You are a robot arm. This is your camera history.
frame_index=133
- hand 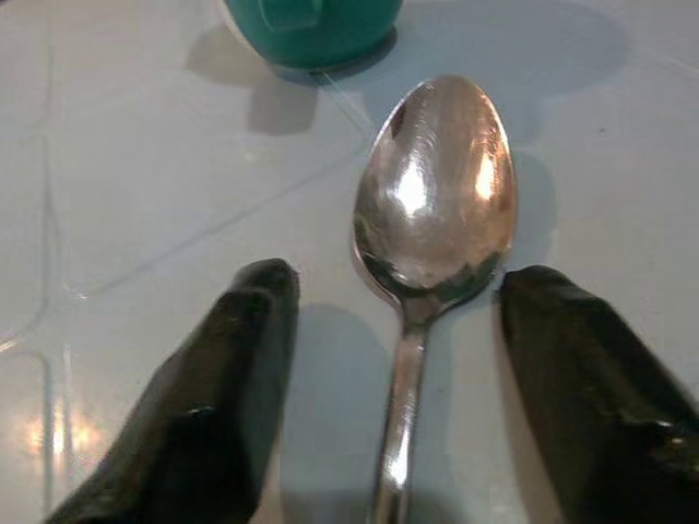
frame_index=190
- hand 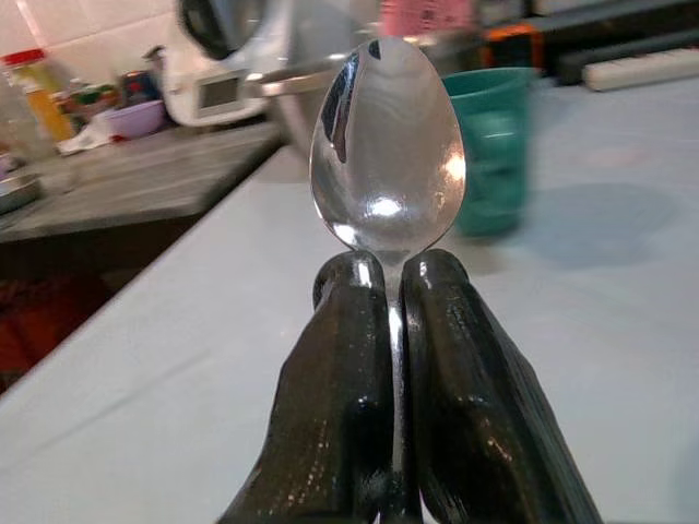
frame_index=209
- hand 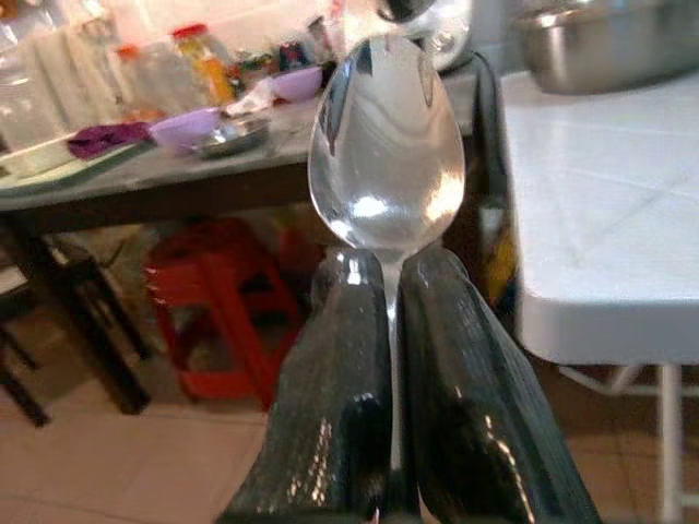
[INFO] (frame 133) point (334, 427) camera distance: 90 mm.
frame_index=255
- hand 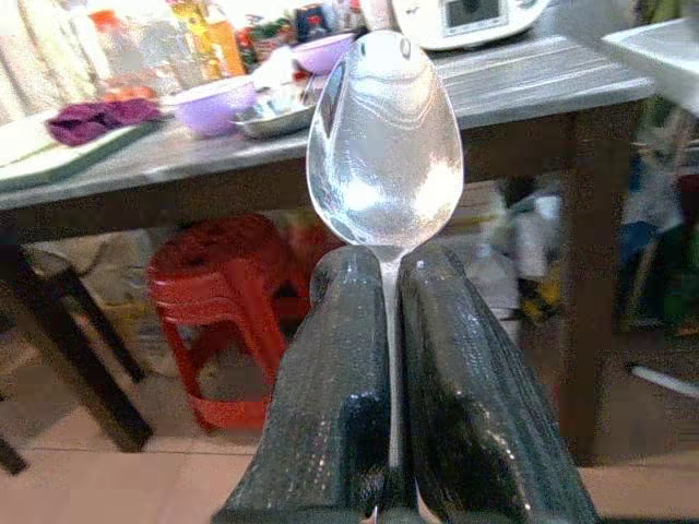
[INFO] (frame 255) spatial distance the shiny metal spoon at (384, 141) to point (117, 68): 1346 mm.
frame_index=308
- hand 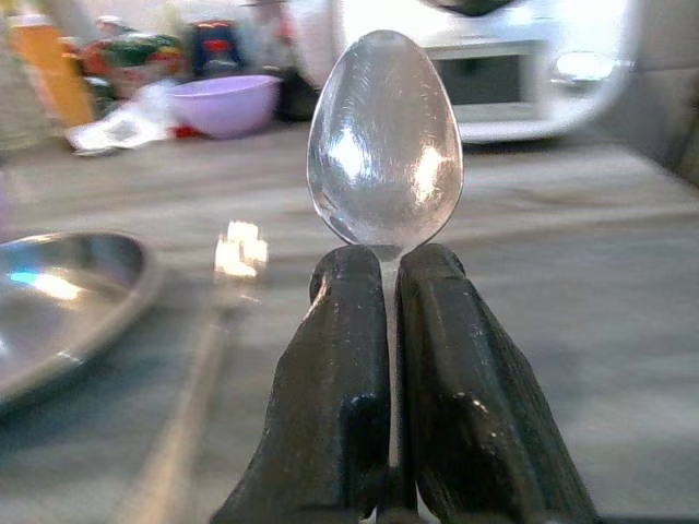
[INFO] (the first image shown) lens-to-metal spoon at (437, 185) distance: 112 mm.
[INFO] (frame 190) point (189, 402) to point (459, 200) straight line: 164 mm.
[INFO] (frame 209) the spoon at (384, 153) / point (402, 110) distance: 13 mm.
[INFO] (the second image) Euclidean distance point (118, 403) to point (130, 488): 58 mm.
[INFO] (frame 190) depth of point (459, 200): 116 mm.
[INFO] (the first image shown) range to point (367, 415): 90 mm.
